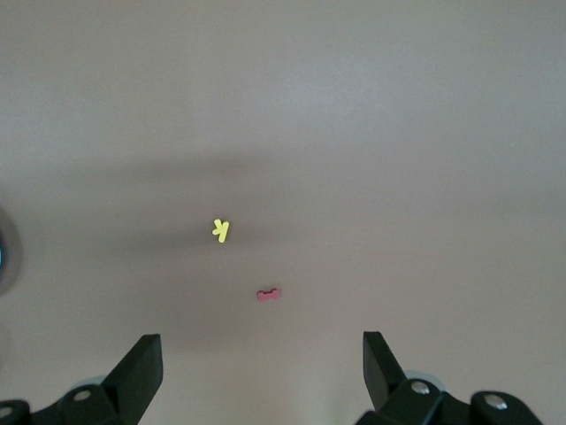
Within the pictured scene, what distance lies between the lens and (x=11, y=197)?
1.669 feet

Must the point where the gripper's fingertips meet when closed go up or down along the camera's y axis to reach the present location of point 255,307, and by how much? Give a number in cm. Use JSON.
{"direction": "down", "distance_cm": 9.6}

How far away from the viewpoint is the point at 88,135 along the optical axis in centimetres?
49.1

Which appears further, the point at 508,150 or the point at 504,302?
the point at 504,302

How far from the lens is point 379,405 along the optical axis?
8.9cm

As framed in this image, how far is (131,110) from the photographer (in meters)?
0.484

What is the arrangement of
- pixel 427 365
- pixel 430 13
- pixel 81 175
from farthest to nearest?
pixel 427 365, pixel 81 175, pixel 430 13

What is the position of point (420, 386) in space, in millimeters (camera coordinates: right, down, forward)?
(41, 52, 103)

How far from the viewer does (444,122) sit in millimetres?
505

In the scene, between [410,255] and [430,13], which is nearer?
[430,13]

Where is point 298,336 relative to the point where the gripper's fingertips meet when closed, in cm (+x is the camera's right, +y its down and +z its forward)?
(3.4, 15.0, 42.1)

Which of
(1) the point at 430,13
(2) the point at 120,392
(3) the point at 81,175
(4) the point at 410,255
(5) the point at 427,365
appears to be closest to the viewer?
(2) the point at 120,392

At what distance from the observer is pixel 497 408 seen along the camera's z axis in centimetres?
9.1

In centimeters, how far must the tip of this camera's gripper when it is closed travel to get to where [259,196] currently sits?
36.9

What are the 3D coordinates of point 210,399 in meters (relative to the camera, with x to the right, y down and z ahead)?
(-0.134, 0.334, 0.610)

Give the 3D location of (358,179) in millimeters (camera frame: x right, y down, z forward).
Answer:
(112, -53, 521)

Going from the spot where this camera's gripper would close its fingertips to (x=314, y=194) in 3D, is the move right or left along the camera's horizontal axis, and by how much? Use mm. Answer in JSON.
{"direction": "right", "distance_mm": 56}

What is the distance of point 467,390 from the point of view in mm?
626

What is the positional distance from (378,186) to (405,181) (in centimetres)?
4.3

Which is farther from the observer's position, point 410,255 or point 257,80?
point 410,255

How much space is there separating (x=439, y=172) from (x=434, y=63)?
0.517 ft

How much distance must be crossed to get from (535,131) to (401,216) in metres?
0.236

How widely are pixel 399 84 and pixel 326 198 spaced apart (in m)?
0.194

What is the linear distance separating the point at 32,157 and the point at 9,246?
0.491ft

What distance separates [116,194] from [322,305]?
14.54 inches

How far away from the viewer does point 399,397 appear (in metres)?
0.101

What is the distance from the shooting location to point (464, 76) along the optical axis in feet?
1.607
